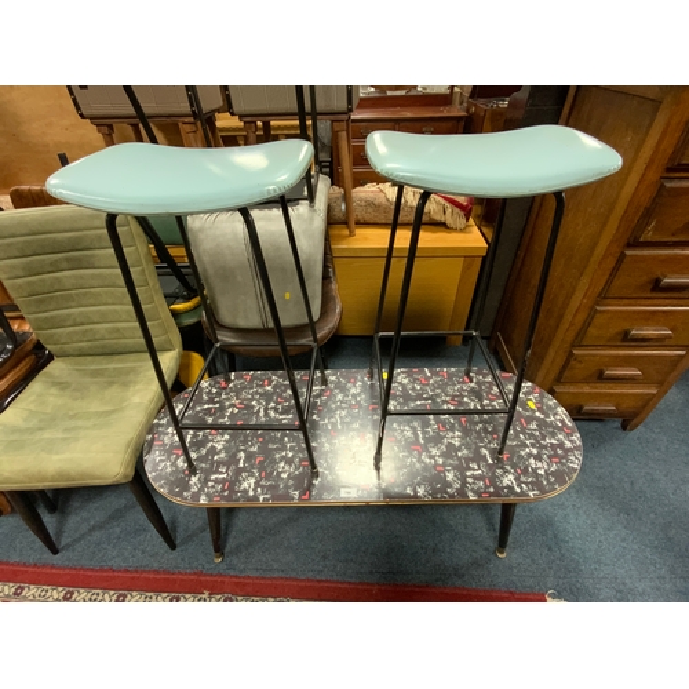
Q: Determine the length of the black metal stool leg at <401, 321>. Tell me briefly.
A: Physically, the black metal stool leg at <401, 321> is about 58.0 cm in length.
Q: For this image, determine the depth of the black metal stool leg at <401, 321>. Tell me briefly.
A: The camera sees the black metal stool leg at <401, 321> at a depth of 97.9 cm.
